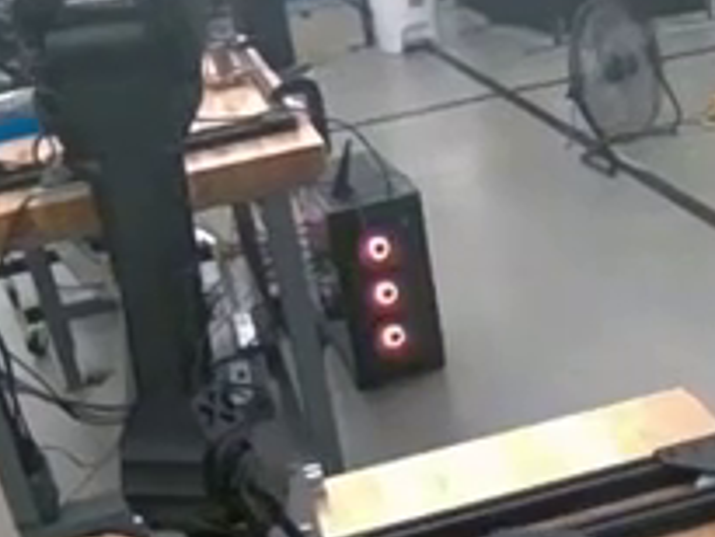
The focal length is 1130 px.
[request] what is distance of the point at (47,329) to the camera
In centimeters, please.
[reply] 309.6 cm
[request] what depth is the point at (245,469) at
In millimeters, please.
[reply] 713 mm
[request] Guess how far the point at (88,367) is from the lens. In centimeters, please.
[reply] 299.6 cm
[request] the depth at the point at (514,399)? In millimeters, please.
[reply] 2779 mm
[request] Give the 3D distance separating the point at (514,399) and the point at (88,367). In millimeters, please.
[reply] 1125 mm
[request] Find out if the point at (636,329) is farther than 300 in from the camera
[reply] no
